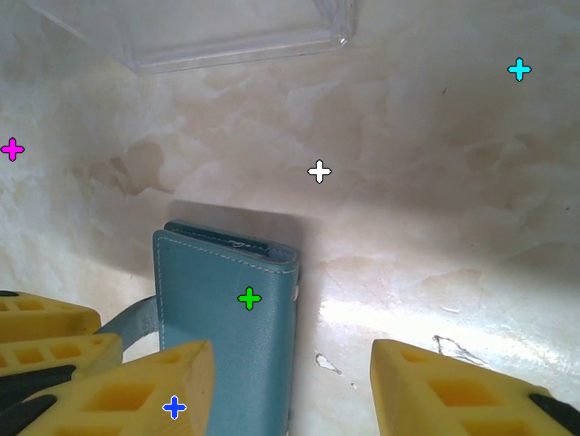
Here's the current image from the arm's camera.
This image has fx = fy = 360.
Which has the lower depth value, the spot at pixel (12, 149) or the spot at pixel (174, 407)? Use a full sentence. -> Measured from the camera, the closer of the spot at pixel (12, 149) and the spot at pixel (174, 407) is the spot at pixel (174, 407).
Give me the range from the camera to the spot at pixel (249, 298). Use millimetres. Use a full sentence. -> The photo places the spot at pixel (249, 298) at a depth of 137 mm.
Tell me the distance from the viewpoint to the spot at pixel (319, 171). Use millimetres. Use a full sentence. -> In this image, the depth of the spot at pixel (319, 171) is roughly 135 mm.
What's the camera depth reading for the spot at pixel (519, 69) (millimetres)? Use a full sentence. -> The distance from the camera to the spot at pixel (519, 69) comes out to 99 mm.
